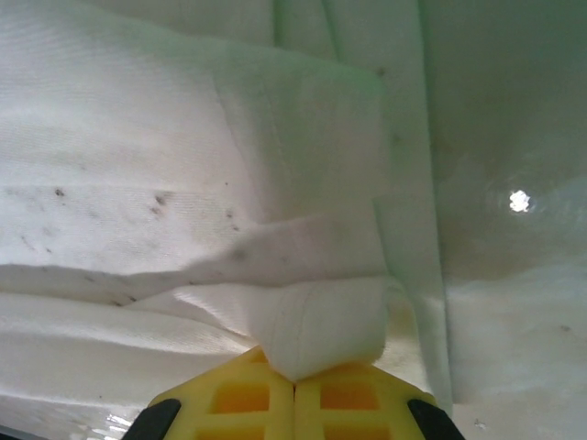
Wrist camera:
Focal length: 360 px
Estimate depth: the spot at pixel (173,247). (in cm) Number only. 10.4
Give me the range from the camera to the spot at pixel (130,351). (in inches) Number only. 5.3
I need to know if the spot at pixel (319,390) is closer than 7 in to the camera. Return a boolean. true
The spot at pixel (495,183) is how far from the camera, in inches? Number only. 2.6
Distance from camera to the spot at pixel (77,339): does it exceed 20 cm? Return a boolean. false
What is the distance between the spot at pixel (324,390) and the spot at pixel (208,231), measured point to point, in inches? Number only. 1.9
